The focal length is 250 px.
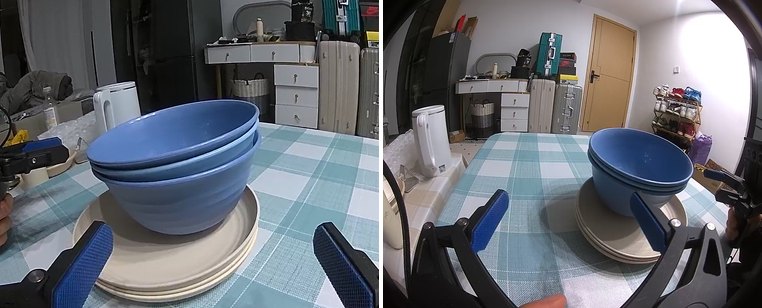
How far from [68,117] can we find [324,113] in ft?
5.572

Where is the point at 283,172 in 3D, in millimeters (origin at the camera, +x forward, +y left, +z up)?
(379, -153, -30)

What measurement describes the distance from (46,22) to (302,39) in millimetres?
3144

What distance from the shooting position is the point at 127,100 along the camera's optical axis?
0.755 metres

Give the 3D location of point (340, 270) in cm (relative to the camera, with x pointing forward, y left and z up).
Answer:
(7.0, -5.5, -4.4)

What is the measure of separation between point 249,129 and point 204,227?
9.6cm

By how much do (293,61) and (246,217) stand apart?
1658 millimetres

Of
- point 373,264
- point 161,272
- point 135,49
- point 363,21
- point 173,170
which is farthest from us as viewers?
point 135,49

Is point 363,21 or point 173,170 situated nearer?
point 173,170

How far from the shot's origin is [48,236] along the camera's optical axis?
10.93 inches

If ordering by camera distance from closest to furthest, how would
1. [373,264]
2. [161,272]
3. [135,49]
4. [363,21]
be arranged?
[373,264]
[161,272]
[363,21]
[135,49]

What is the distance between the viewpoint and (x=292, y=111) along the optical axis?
1.726m

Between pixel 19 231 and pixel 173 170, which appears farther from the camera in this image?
pixel 19 231

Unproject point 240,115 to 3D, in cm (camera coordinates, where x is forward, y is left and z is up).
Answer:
(24.7, -5.2, 4.0)

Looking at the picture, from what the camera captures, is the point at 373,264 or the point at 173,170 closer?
the point at 373,264

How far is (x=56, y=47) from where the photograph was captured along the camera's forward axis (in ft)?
9.235

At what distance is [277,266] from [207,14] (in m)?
2.379

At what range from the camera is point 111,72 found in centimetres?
312.8

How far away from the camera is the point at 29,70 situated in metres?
2.597

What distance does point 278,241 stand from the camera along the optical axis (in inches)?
9.13

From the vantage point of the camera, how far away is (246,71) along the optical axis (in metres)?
2.088

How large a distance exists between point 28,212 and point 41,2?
3478mm

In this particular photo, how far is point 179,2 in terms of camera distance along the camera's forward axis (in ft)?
6.420
